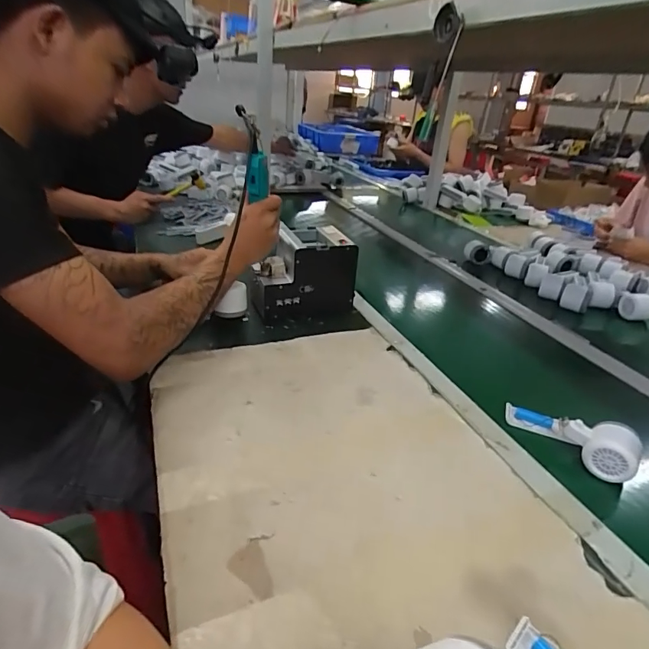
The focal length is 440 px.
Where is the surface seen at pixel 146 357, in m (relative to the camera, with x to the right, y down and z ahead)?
(-0.235, 0.044, 0.581)

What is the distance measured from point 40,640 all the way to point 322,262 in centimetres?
67.0

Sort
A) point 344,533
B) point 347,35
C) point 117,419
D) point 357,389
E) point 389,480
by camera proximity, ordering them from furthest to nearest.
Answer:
point 347,35
point 117,419
point 357,389
point 389,480
point 344,533

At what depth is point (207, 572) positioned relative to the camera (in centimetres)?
41.0

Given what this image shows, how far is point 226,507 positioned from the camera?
18.65 inches

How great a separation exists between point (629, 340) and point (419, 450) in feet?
2.416

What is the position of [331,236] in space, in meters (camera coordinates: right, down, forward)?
(0.013, -0.177, 0.890)

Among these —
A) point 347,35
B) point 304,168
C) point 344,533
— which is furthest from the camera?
point 304,168

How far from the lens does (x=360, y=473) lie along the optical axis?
541 millimetres

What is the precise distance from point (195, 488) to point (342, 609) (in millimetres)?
201

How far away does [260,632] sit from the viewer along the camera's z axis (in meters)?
0.368

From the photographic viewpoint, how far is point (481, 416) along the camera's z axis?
2.063 ft

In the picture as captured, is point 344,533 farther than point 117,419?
No

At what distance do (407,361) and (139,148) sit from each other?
4.033 ft

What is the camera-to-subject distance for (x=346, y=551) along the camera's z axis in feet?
1.445

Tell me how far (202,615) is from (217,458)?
0.181 meters

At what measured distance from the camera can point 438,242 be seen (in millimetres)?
1921

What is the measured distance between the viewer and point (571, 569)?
44.4 cm

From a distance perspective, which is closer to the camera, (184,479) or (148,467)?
(184,479)

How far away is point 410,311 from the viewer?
133.5 centimetres

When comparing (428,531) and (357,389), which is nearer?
(428,531)

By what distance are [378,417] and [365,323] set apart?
0.272m

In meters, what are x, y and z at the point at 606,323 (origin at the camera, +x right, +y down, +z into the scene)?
(0.649, -0.003, 1.023)
